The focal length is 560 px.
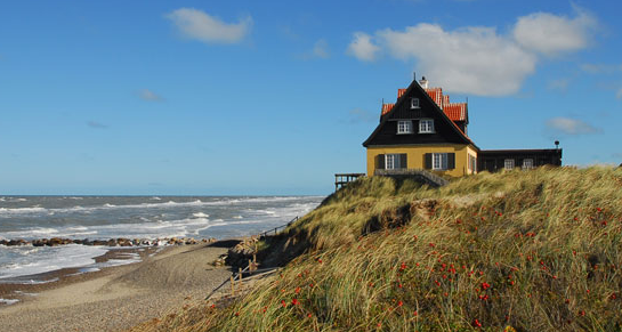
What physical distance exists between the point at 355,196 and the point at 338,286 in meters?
21.6

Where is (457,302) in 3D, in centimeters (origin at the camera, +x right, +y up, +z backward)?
(186, -175, -747)

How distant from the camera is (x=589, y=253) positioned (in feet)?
29.5

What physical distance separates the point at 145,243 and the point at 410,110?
71.1 ft

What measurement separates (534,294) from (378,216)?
1204 cm

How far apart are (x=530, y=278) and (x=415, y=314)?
202cm

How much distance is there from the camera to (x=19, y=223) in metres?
61.7

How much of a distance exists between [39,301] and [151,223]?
1741 inches

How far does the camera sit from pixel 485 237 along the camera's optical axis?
10.4 metres

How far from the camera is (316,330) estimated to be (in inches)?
268

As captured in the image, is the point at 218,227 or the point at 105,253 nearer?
the point at 105,253

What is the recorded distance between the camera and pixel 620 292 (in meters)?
7.77

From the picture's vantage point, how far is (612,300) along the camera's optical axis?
7570 millimetres

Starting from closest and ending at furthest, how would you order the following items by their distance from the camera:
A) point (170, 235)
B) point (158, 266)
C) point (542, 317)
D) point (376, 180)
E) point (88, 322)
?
point (542, 317) < point (88, 322) < point (158, 266) < point (376, 180) < point (170, 235)

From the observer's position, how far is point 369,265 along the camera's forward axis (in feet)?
27.5

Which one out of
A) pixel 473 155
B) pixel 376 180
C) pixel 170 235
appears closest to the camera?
pixel 376 180

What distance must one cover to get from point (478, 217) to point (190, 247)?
27.8m

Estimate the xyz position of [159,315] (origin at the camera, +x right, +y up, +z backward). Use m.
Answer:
(-4.20, -4.13, -15.45)

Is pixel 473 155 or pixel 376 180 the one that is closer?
pixel 376 180

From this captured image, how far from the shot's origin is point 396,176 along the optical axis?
31.1 meters

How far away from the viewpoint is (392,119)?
3436 cm

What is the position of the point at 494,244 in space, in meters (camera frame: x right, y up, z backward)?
(3.01, -1.29, -9.63)
